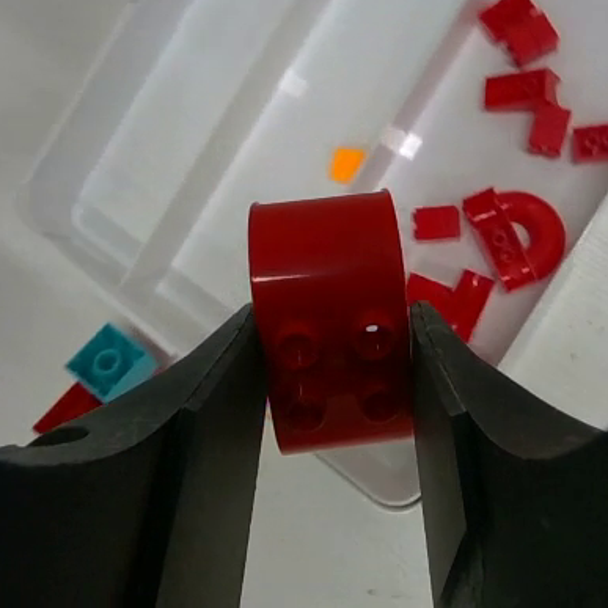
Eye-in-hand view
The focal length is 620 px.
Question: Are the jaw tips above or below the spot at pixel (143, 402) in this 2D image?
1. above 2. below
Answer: 1

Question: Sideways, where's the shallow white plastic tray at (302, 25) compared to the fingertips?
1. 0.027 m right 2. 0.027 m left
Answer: 2

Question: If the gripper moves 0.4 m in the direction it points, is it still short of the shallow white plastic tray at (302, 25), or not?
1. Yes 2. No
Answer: 2

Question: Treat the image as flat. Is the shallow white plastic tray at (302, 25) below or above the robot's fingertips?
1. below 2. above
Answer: 2

